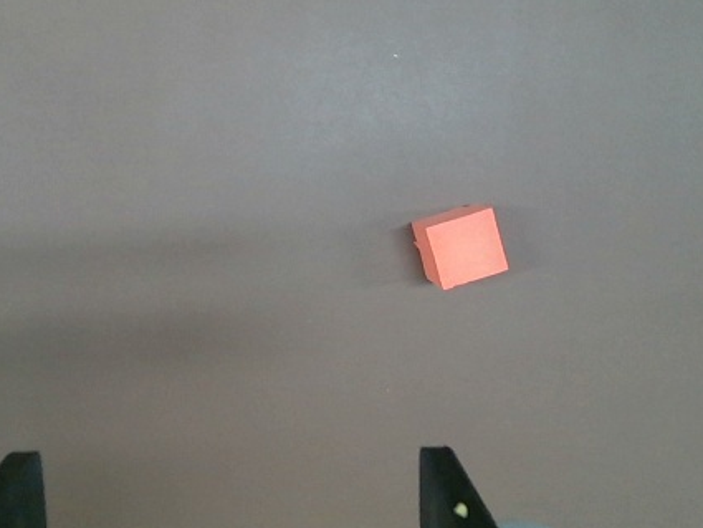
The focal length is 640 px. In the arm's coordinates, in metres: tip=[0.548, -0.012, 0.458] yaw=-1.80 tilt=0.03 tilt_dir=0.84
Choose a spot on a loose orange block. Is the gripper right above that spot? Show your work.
Loose orange block: at (459, 247)
Going straight down, the gripper lands at: (270, 236)
Error right in the image ~ 0.168 m
Error up in the image ~ -0.005 m
Image right, in the arm's axes = (cos(yaw), sin(yaw)) = (cos(-1.80), sin(-1.80)) = (-0.227, -0.974)
Image up, in the arm's axes = (-sin(yaw), cos(yaw)) = (0.974, -0.227)
Move = error right * image right + error up * image up = 0.168 * (-0.227, -0.974) + (-0.005) * (0.974, -0.227) = (-0.043, -0.162) m
Goal = tip + move = (0.548, -0.012) + (-0.043, -0.162) = (0.505, -0.174) m
Distance to move = sqrt((-0.043)**2 + (-0.162)**2) = 0.168 m
Lined up (within 0.02 m)? 0.168 >= 0.02, so no
